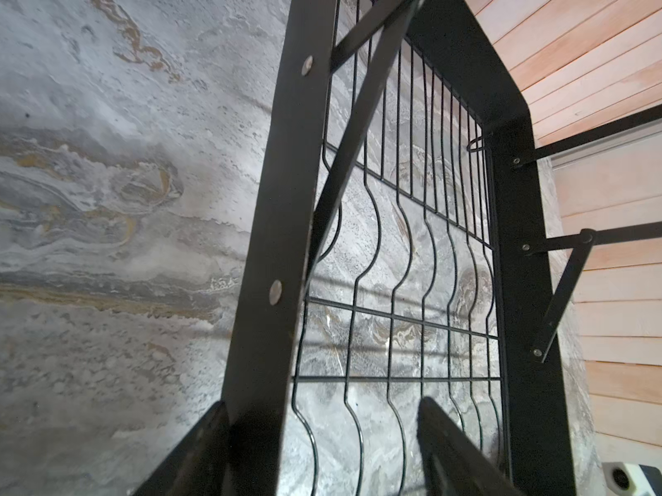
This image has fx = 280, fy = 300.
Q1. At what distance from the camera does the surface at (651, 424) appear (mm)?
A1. approx. 554 millimeters

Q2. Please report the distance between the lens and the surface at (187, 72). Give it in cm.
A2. approx. 15.0 centimeters

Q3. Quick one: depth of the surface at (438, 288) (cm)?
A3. approx. 27.2 centimeters

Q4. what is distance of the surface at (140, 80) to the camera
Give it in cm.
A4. approx. 13.5 centimeters

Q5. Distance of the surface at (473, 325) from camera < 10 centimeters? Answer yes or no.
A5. no

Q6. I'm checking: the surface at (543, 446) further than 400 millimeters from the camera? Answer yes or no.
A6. no

